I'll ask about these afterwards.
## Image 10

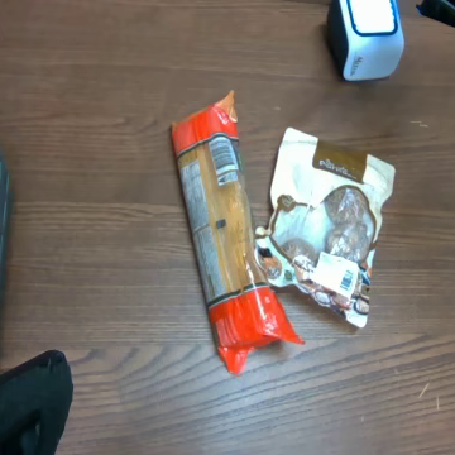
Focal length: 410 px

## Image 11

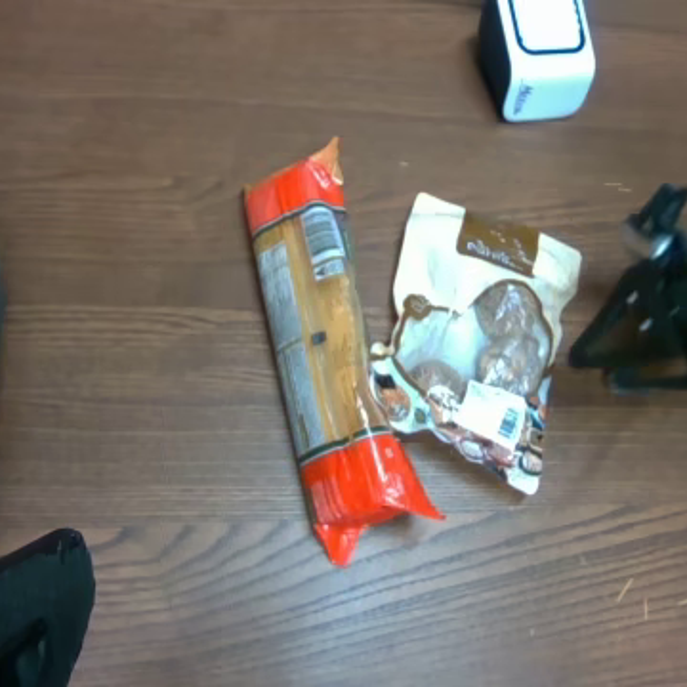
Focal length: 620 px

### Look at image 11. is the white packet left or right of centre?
Right

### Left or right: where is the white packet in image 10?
Right

